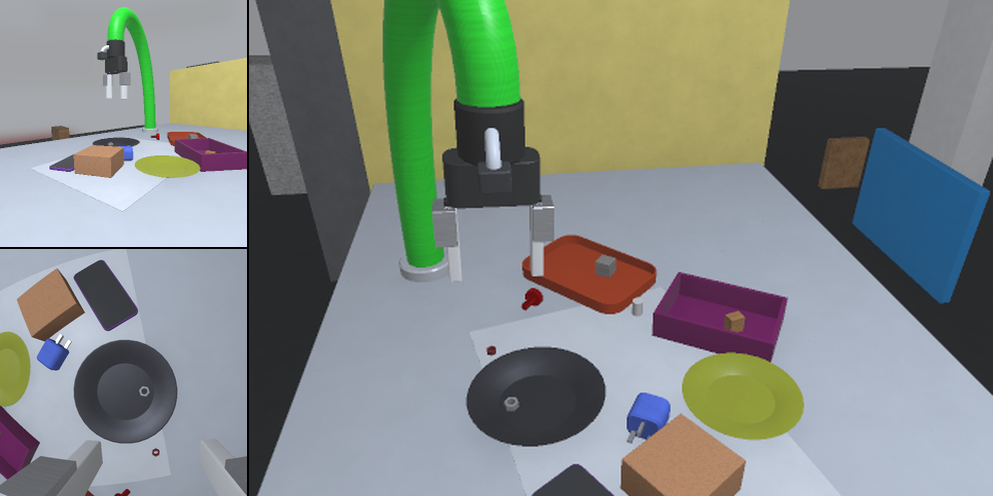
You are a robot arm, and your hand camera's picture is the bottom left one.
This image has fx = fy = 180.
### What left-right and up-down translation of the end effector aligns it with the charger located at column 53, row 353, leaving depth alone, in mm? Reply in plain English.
Adjust 161 millimetres left and 102 millimetres up.

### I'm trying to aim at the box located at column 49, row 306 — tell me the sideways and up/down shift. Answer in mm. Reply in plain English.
The move is 170 millimetres left and 184 millimetres up.

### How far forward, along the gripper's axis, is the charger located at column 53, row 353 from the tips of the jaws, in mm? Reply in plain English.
Approx. 135 millimetres.

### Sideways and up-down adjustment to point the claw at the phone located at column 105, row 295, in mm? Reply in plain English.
The move is 82 millimetres left and 213 millimetres up.

